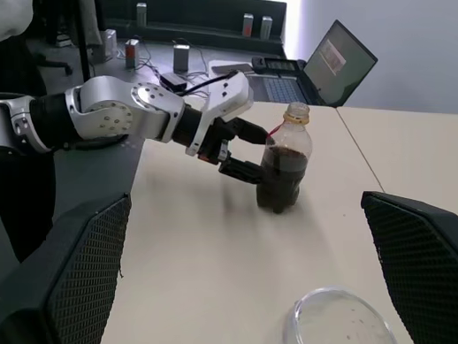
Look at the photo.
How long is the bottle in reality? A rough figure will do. ~6 in
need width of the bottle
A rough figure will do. ~2 in
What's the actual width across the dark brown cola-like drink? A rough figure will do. ~2 in
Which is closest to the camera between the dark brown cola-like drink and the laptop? The dark brown cola-like drink
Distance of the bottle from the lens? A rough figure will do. ~17 in
